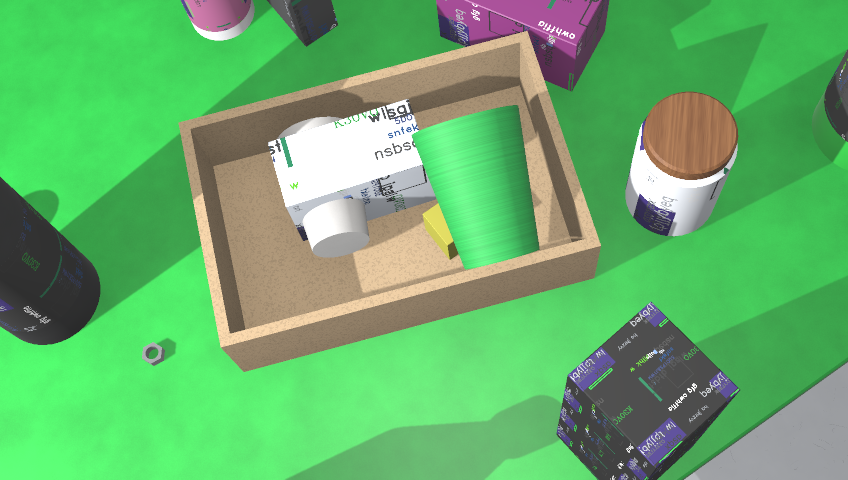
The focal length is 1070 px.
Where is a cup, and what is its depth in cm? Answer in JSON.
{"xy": [482, 184], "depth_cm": 79.0}
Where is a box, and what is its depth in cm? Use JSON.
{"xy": [641, 400], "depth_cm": 65.3}
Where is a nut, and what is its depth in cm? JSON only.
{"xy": [149, 349], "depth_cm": 88.7}
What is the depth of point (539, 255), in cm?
81.6
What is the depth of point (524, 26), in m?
0.89
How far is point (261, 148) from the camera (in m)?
0.94
